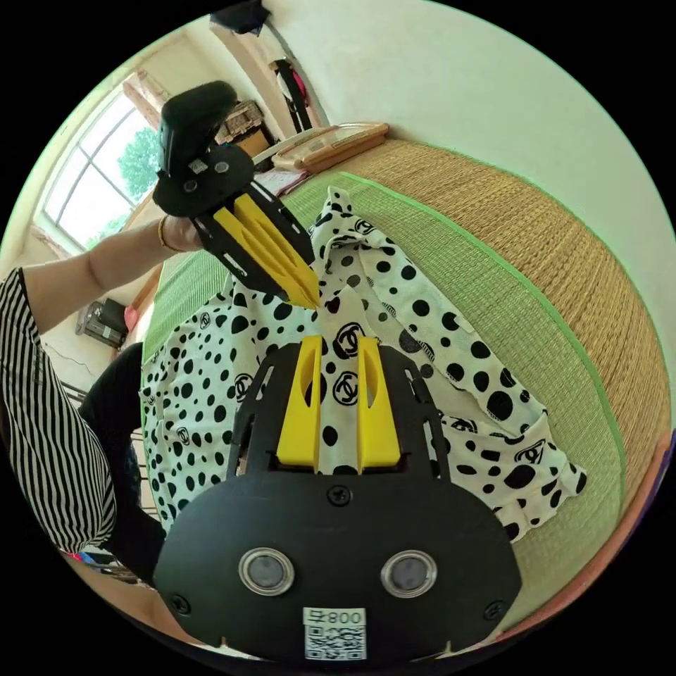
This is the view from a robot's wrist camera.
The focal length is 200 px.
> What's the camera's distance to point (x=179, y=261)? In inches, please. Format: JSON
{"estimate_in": 27}
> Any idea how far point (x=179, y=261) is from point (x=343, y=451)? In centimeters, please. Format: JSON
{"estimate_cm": 101}
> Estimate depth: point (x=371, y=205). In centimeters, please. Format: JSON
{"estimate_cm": 38}
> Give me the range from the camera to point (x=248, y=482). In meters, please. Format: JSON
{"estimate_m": 0.05}
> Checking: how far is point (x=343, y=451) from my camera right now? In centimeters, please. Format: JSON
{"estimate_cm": 22}
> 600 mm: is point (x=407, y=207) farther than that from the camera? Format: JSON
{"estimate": false}
